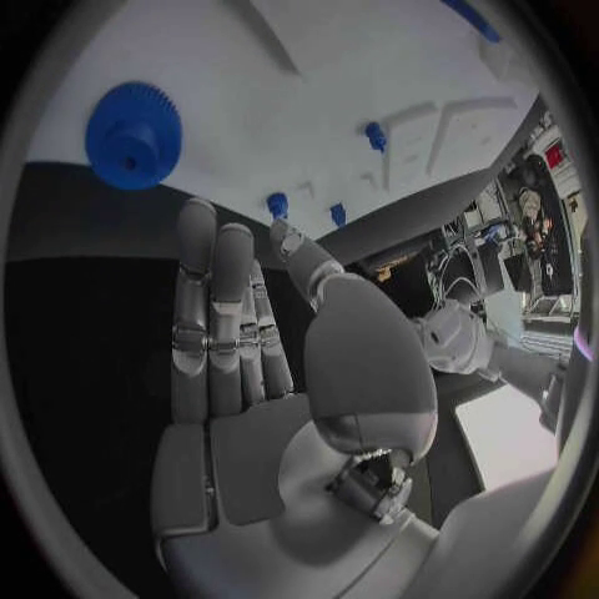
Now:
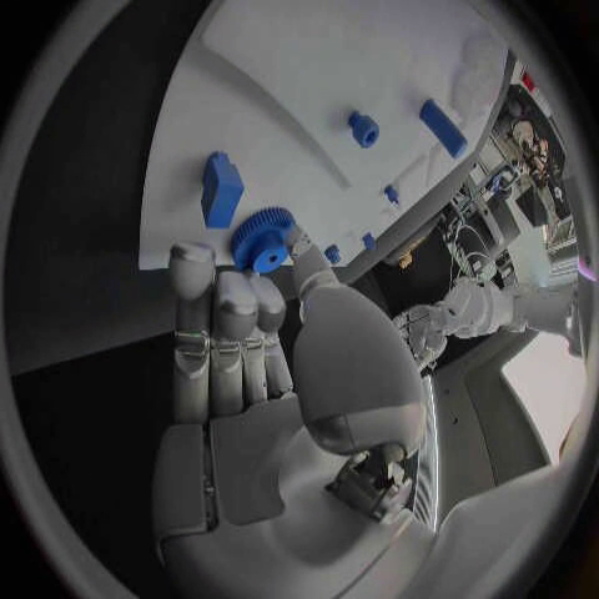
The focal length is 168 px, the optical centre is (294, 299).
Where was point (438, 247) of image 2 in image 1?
[419, 275]
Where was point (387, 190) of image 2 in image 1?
[372, 130]
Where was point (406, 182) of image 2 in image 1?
[400, 141]
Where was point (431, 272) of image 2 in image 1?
[405, 295]
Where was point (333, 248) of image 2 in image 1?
[281, 198]
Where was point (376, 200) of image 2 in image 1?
[353, 143]
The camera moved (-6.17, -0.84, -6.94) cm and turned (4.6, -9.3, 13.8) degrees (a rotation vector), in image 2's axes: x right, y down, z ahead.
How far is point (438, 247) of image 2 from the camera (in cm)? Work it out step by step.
Match in image 1: (419, 275)
Lens distortion: too large to triangulate
Estimated depth ≈ 202.0 cm
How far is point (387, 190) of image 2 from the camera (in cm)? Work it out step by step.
Match in image 1: (372, 130)
Lens distortion: too large to triangulate
Estimated depth ≈ 17.2 cm
